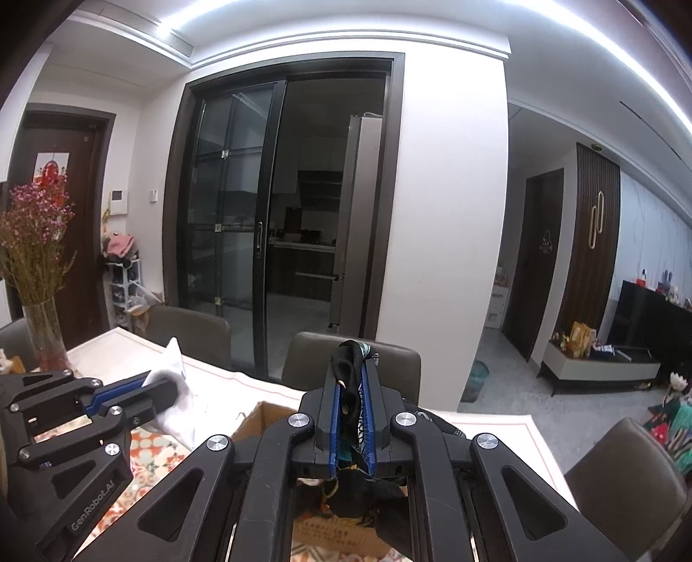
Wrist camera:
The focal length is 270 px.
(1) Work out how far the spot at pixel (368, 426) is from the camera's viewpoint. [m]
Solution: 0.079 m from the camera.
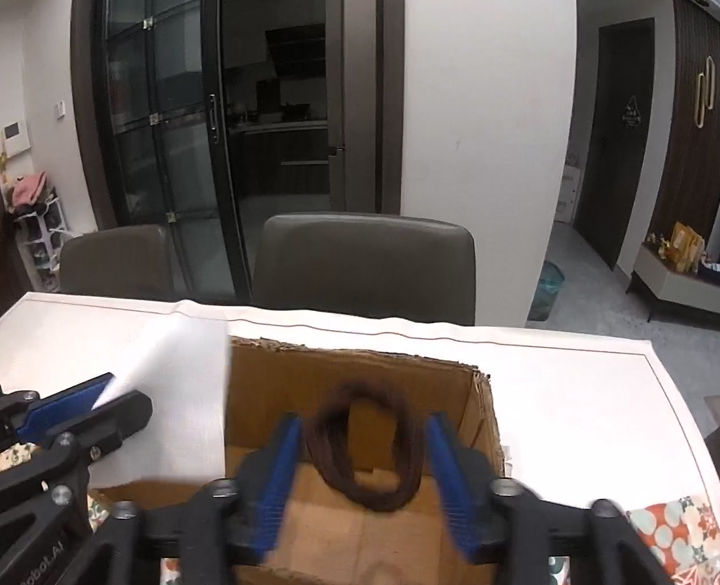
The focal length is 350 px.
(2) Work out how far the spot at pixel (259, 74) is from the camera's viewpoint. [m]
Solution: 2.891 m from the camera.
